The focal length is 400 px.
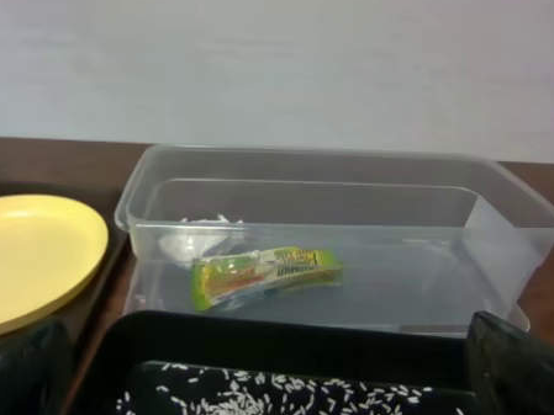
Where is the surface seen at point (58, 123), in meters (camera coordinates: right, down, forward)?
(-0.323, -0.124, 0.575)

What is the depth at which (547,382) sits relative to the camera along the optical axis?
71 mm

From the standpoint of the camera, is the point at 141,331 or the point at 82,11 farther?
the point at 82,11

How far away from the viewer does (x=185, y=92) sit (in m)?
0.563

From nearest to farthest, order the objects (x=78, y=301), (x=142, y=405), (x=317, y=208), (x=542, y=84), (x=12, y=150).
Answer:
(x=142, y=405) < (x=78, y=301) < (x=317, y=208) < (x=12, y=150) < (x=542, y=84)

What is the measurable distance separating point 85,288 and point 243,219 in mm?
150

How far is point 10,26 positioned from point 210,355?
0.512 m

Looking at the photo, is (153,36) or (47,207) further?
(153,36)

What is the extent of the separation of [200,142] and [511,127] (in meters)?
0.472

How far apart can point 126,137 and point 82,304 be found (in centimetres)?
34.4

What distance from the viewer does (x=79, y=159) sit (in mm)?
538

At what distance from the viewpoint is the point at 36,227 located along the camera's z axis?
15.33 inches

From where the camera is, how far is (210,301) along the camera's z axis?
306 millimetres

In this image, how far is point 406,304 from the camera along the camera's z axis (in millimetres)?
338

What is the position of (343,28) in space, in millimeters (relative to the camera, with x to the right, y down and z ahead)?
(88, -237, 531)

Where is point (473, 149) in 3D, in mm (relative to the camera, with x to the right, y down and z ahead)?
(304, -90, 632)

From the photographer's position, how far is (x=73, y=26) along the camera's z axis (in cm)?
50.9

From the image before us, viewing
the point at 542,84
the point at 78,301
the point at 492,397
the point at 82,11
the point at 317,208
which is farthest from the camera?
the point at 542,84

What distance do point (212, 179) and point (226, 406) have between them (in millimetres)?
190

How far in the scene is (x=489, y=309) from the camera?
1.107ft

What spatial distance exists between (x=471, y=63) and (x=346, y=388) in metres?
0.491

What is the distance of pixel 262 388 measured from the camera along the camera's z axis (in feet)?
0.870

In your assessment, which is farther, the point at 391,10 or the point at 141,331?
the point at 391,10
